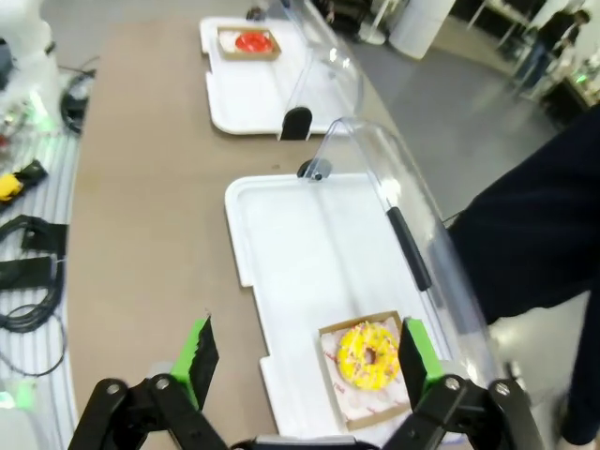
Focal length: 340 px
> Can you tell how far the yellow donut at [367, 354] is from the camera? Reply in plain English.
About 1.4 ft from the camera.
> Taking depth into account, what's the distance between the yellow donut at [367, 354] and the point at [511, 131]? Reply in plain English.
About 11.6 ft, straight-line.
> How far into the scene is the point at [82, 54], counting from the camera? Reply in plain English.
About 5.5 ft.
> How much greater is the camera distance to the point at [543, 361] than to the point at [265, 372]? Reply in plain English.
by 4.2 ft
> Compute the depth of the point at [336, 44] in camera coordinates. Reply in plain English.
Estimated at 1.8 ft.
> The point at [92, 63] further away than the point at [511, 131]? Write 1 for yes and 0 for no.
0
